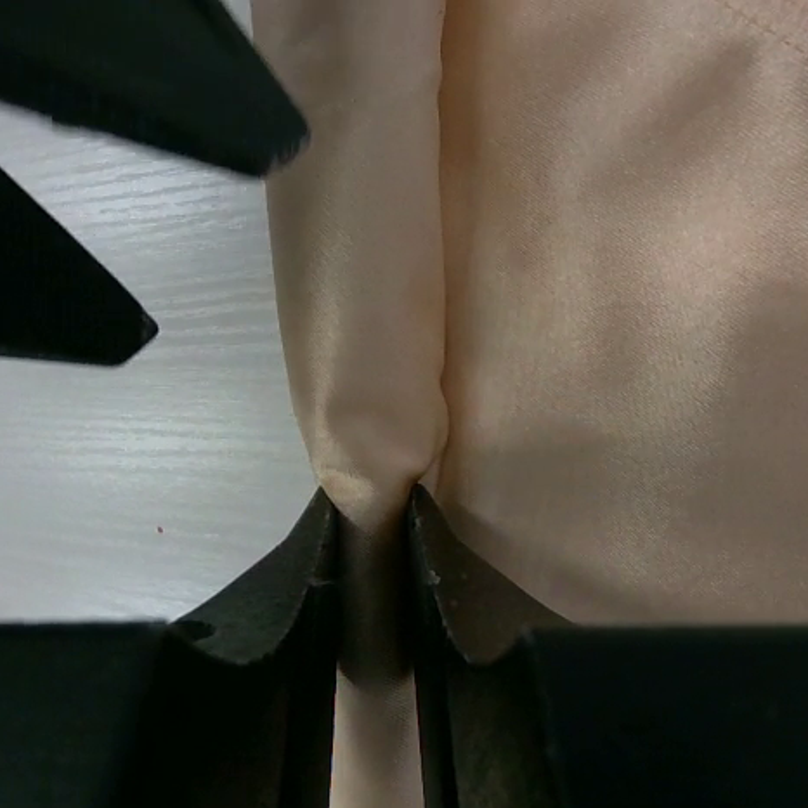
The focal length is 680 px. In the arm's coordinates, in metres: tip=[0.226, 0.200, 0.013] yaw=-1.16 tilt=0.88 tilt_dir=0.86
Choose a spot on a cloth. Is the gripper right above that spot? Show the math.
Cloth: pixel (606, 250)
Where the gripper would land: (392, 503)
Offset right in the picture ≈ 0.046 m
Offset up in the picture ≈ 0.054 m
Picture right, in the arm's axes = (cos(yaw), sin(yaw)) = (cos(-1.16), sin(-1.16)) = (0.399, -0.917)
Picture up, in the arm's axes = (-sin(yaw), cos(yaw)) = (0.917, 0.399)
Move = offset right · picture right + offset up · picture up = 0.046 · (0.399, -0.917) + 0.054 · (0.917, 0.399) = (0.068, -0.021) m
New position = tip + move = (0.226, 0.200) + (0.068, -0.021) = (0.294, 0.179) m
Distance to move = √(0.068² + (-0.021)²) = 0.071 m
Lined up (within 0.02 m)? 0.071 ≥ 0.02, so no
